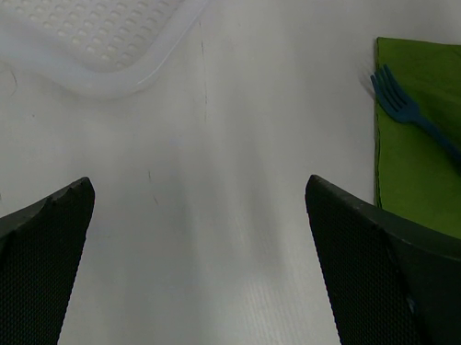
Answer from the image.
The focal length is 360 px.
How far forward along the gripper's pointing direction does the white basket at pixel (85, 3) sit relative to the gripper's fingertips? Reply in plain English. Around 8.3 inches forward.
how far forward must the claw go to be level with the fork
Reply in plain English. Around 4.6 inches to go.
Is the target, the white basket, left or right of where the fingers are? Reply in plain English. Looks like left.
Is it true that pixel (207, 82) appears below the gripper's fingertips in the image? No.
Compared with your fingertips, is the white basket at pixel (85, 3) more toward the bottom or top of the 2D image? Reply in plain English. The white basket at pixel (85, 3) is nearer the top of the 2D image than the fingertips.
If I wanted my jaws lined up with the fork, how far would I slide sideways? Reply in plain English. About 6.1 inches right, I think.
